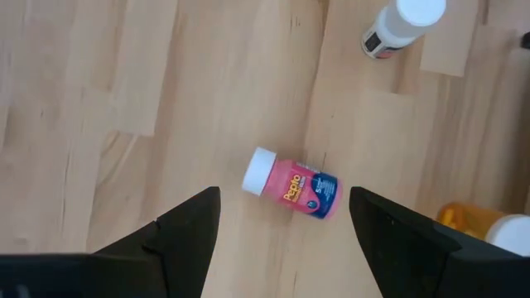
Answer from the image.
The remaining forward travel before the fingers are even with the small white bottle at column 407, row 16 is 0.104 meters.
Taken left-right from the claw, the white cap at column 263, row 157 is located 0.011 meters to the left.
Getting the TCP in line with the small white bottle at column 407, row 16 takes 0.087 meters to the right and 0.077 meters up.
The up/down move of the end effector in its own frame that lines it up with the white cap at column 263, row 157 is 0.024 meters down.
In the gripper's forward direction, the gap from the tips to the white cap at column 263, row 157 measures 0.102 meters.
